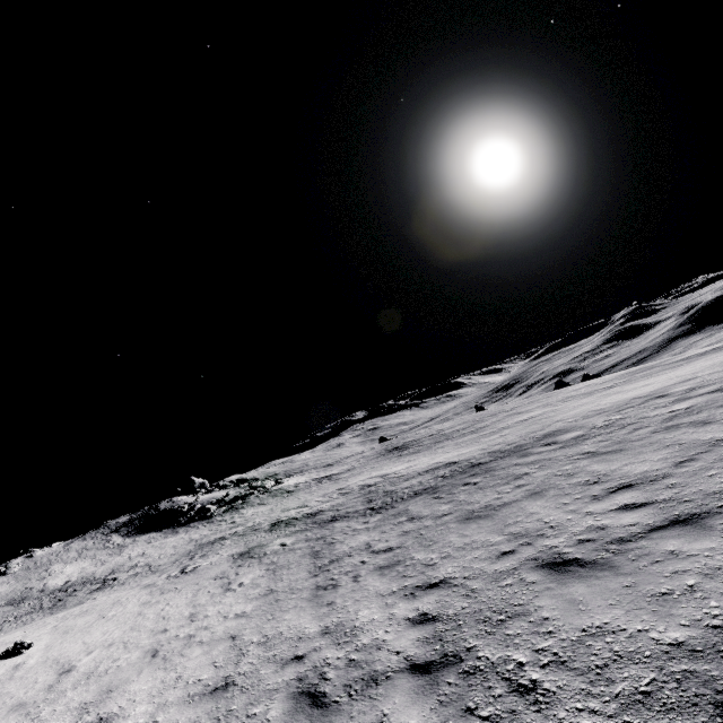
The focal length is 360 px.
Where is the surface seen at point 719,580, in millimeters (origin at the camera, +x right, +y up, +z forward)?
(3864, -2362, 3906)

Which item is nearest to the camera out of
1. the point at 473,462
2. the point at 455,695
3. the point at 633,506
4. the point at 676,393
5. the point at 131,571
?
the point at 455,695

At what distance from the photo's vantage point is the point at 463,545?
798 centimetres

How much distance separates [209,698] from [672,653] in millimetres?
6662

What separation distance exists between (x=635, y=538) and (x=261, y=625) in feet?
25.2

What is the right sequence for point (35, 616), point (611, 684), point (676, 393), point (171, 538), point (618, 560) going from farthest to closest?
point (171, 538), point (35, 616), point (676, 393), point (618, 560), point (611, 684)

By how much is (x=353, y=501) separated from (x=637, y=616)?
17.4 meters

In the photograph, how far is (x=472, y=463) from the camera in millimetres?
16750

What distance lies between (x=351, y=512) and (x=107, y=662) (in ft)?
33.3

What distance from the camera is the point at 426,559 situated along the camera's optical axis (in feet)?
26.5

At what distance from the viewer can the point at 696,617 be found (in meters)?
3.59

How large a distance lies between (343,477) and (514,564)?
99.6 feet

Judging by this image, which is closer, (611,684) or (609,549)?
(611,684)

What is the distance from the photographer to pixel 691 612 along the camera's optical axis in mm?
3662

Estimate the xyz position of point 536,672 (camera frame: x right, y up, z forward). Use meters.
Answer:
(1.84, -3.28, 3.81)

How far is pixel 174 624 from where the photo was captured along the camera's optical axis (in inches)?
390

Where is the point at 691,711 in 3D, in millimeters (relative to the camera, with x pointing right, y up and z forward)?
(2565, -2715, 2807)

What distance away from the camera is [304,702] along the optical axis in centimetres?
491

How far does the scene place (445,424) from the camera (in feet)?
152

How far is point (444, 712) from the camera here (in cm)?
383

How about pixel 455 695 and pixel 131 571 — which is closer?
pixel 455 695

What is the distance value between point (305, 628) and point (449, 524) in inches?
173

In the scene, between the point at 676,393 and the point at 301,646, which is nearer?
the point at 301,646
